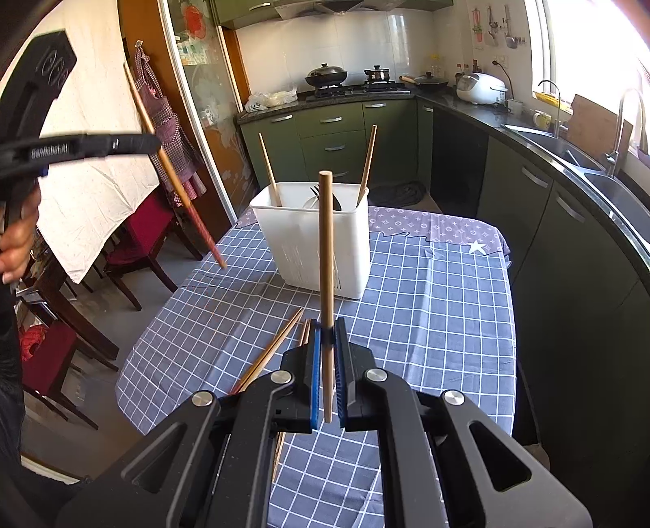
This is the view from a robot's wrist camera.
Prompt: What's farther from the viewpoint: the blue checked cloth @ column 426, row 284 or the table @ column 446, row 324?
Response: The blue checked cloth.

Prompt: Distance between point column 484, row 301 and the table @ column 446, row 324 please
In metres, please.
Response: Approximately 0.079 m.

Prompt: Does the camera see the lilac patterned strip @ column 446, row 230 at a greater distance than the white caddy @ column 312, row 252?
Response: Yes.

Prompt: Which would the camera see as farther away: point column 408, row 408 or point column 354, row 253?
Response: Point column 354, row 253.

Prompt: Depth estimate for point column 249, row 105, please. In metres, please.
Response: Approximately 1.580 m.

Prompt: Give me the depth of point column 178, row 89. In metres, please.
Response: Approximately 0.840 m.

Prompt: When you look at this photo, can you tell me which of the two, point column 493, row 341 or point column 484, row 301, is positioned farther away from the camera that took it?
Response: Point column 484, row 301.

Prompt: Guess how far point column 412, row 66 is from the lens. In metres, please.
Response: Approximately 1.544 m.

